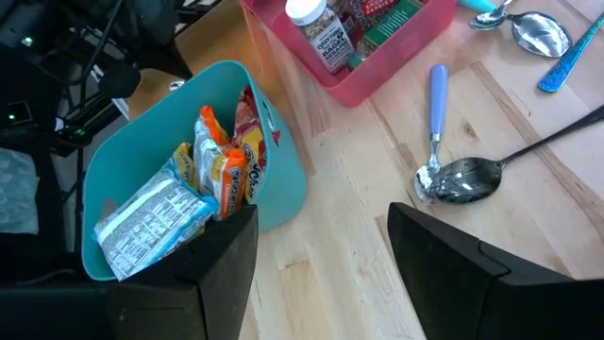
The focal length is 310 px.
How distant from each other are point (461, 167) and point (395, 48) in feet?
0.48

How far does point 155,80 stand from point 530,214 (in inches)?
23.24

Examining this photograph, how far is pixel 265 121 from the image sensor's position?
1.000 ft

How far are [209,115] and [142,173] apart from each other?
0.15 metres

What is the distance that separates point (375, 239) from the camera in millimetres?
330

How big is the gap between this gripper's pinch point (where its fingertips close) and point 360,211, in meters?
0.25

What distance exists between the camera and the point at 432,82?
34.3 cm

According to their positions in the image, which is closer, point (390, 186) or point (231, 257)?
point (231, 257)

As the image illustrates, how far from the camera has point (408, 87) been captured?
14.31 inches

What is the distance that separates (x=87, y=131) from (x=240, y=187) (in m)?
0.52

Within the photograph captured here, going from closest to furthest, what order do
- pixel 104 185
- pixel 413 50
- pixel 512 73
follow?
pixel 512 73
pixel 413 50
pixel 104 185

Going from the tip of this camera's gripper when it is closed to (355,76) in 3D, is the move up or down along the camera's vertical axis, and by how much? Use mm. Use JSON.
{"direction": "up", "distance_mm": 122}

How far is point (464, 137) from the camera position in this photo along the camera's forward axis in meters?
0.32

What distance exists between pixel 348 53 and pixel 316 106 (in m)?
0.08

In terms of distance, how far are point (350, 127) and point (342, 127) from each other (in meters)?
0.01

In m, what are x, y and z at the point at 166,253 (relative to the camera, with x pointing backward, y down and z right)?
(-0.350, 0.097, -0.153)

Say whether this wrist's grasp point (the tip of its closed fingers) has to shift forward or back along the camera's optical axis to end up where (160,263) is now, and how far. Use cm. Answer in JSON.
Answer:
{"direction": "back", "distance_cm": 4.4}

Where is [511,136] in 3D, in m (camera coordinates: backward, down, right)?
(-0.298, -0.032, 0.206)

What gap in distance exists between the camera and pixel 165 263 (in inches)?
2.60

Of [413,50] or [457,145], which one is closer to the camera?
[457,145]

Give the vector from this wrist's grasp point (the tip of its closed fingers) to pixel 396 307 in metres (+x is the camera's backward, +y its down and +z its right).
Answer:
(-0.192, 0.117, 0.084)

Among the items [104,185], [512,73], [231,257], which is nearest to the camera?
[231,257]

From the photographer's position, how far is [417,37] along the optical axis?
34.2 cm

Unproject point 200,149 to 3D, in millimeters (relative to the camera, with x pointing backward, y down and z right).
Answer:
(-352, -22, -114)

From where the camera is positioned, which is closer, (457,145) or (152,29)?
(457,145)

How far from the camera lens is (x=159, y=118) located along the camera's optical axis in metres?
0.40

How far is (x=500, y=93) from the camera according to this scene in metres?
0.31
